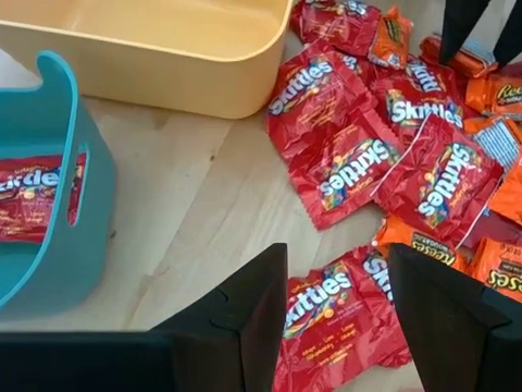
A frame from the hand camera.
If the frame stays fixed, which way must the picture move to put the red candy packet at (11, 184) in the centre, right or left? right
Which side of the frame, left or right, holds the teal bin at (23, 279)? left
